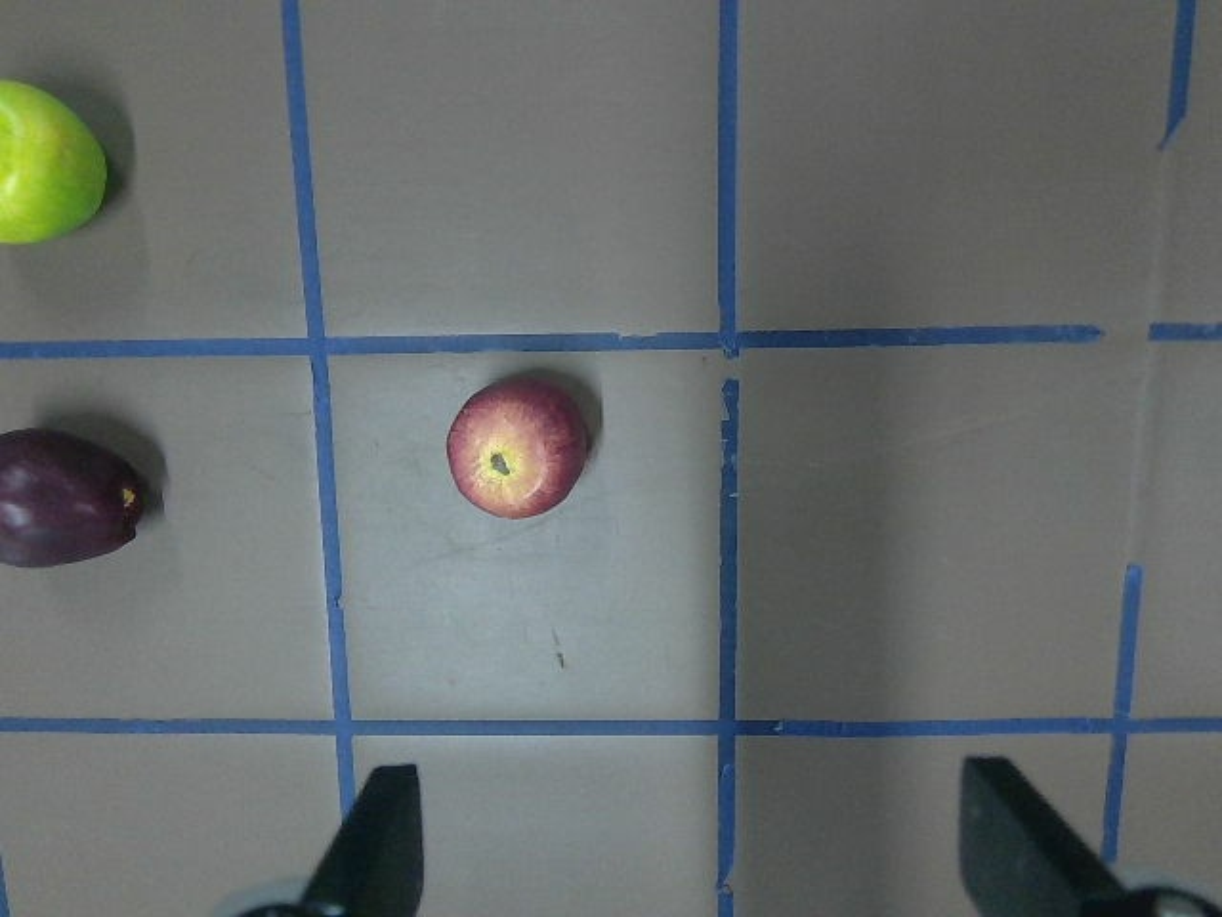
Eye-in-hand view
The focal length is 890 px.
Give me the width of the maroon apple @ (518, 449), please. 7.4 cm.
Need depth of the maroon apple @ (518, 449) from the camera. 46.1 cm.
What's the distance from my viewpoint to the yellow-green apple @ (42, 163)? 44.6 cm.
